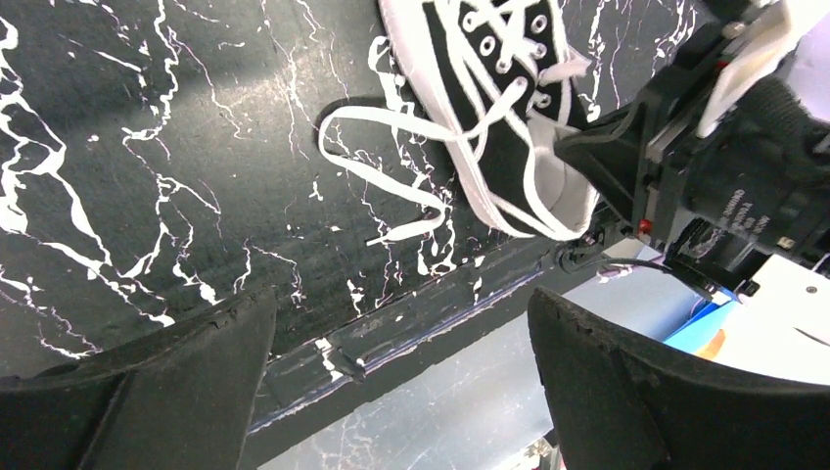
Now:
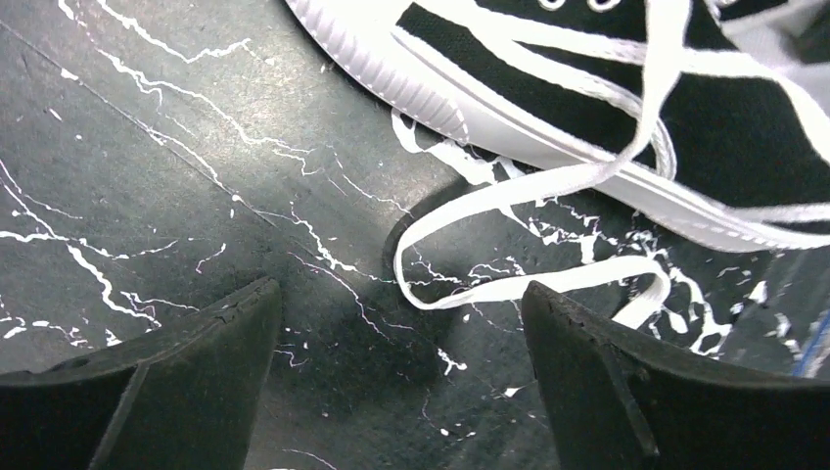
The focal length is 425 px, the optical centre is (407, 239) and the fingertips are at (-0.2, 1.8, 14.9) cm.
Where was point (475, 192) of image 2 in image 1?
[386, 110]
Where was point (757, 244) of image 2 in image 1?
[493, 222]
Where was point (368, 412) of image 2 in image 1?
[257, 189]
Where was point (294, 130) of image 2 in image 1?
[320, 10]
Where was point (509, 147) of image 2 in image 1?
[425, 97]
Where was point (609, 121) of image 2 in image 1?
[469, 115]
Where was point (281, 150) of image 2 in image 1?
[307, 15]
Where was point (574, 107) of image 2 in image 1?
[461, 99]
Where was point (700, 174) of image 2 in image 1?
[486, 165]
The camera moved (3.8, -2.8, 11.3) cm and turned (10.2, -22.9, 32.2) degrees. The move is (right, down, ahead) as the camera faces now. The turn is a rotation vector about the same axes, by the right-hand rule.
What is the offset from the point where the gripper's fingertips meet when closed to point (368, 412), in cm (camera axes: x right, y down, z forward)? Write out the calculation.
Same point in image 1: (257, 189)
Lens distortion: small
Corrected for the turn = (257, 189) rotated by (-10.2, 22.9, -32.2) degrees = (442, 300)
Disparity in y = 300 − 412 = -112 px
Pixels from centre = 300 − 239 = 61 px
Depth = (focal length × move down − pixels from centre × move ahead) ÷ disparity = (425 × (-2.8) − 61 × 11.3) ÷ (-112) = (-1190 − 689.3) ÷ (-112) = -1879.3 ÷ (-112) = 16.8 cm
Right of the camera = (x − centre x) × depth ÷ focal length = (368 − 407) × 16.8 ÷ 425 = -1.5 cm
Down from the camera = (y − centre y) × depth ÷ focal length = (412 − 239) × 16.8 ÷ 425 = 6.8 cm
Offset = (right, down, depth) − fingertips = (-1.5, 6.8, 16.8) − (-0.2, 1.8, 14.9) = (-1.3, 5.0, 1.9) cm
Between the fingers? no
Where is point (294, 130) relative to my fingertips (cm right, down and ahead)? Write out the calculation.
Same point in image 1: (320, 10)
Lens distortion: small
Corrected for the turn = (320, 10) rotated by (-10.2, 22.9, -32.2) degrees = (406, 132)
Disparity in x = 406 − 294 = 112 px
Pixels from centre = 406 − 407 = -1 px
Depth = (focal length × move right − pixels from centre × move ahead) ÷ disparity = (425 × 3.8 − (-1) × 11.3) ÷ 112 = (1615 − (-11.3)) ÷ 112 = 1626.3 ÷ 112 = 14.5 cm
Right of the camera = (x − centre x) × depth ÷ focal length = (294 − 407) × 14.5 ÷ 425 = -3.9 cm
Down from the camera = (y − centre y) × depth ÷ focal length = (130 − 239) × 14.5 ÷ 425 = -3.7 cm
Offset = (right, down, depth) − fingertips = (-3.9, -3.7, 14.5) − (-0.2, 1.8, 14.9) = (-3.7, -5.5, -0.4) cm
Between the fingers? no
